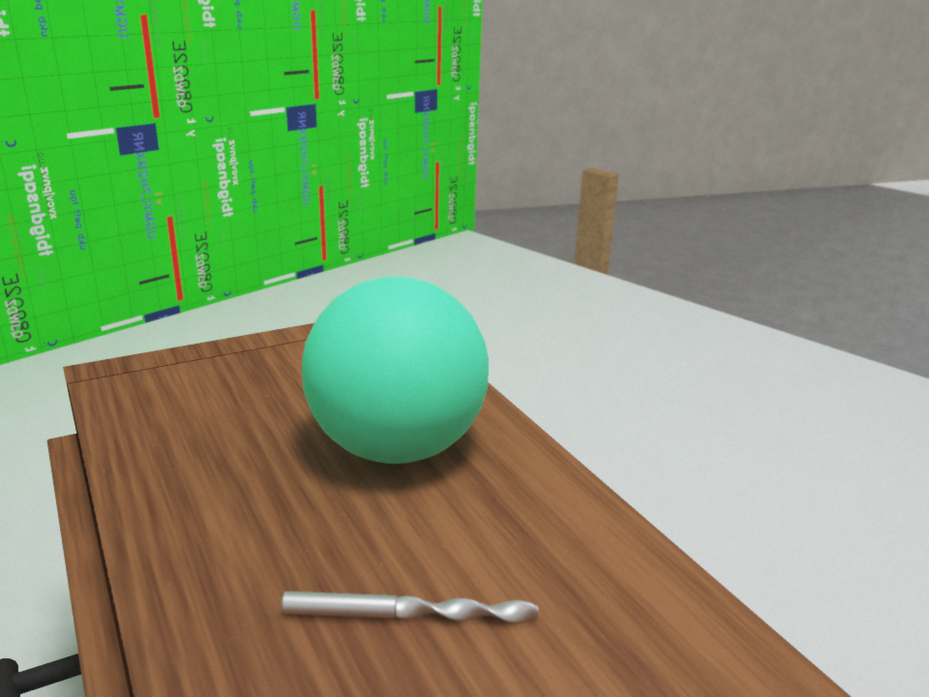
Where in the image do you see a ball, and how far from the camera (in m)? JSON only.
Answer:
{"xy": [395, 370], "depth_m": 0.261}

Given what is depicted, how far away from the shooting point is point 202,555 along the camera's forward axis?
0.827ft

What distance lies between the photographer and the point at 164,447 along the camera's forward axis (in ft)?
1.001

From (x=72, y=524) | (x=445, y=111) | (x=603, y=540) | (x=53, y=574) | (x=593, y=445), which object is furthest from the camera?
(x=445, y=111)

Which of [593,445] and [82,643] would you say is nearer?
[82,643]

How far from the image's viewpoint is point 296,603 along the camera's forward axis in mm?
228

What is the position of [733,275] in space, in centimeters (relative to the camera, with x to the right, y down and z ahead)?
(95.0, -25.9, 290.6)

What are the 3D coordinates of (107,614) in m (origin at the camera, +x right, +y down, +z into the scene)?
(-0.110, 0.082, 0.254)

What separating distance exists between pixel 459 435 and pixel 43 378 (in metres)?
0.540

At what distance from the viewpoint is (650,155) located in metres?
3.699

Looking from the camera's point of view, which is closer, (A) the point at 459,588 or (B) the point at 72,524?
(A) the point at 459,588

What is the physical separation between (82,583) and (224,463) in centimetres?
5.9

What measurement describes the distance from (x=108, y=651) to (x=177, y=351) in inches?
6.41

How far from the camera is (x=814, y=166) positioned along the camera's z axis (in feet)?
13.201

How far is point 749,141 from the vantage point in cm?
384.0

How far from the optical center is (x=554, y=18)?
3.291 m

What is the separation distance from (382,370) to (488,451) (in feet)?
0.221

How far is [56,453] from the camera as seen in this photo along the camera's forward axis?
0.333 metres
